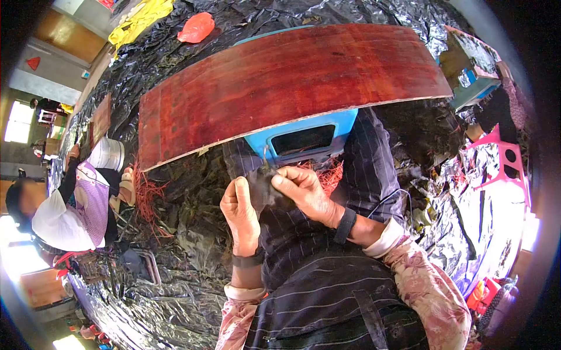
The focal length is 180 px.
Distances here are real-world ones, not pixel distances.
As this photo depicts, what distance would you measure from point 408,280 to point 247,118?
0.404 meters

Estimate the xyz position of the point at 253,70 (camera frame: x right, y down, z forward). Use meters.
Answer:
(-0.035, -0.235, 0.360)

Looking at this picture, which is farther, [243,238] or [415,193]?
[415,193]

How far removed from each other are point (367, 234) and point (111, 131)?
1.667 metres

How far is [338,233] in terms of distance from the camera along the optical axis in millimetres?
292

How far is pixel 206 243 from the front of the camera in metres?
0.733

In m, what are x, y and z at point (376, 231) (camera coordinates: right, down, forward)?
(0.198, 0.106, 0.275)

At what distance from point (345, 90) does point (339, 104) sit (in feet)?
0.126

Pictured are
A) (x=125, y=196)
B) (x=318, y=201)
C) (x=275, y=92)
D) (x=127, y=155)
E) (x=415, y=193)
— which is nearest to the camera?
(x=318, y=201)

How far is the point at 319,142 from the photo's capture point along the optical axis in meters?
0.769

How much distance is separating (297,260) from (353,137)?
0.403 meters

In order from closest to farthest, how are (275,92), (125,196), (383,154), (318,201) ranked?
(318,201), (275,92), (383,154), (125,196)

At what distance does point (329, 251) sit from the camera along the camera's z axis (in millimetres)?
308

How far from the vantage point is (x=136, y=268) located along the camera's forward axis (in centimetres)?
87.2

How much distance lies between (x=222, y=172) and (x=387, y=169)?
2.200 ft

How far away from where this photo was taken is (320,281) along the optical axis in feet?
0.742

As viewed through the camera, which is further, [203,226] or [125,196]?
[125,196]

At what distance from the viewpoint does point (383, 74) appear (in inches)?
11.90

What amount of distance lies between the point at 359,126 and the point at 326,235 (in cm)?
36.8

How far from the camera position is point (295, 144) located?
797 millimetres

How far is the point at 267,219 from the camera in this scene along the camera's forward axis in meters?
0.461

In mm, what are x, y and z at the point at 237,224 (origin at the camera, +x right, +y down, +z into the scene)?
(-52, 86, 290)
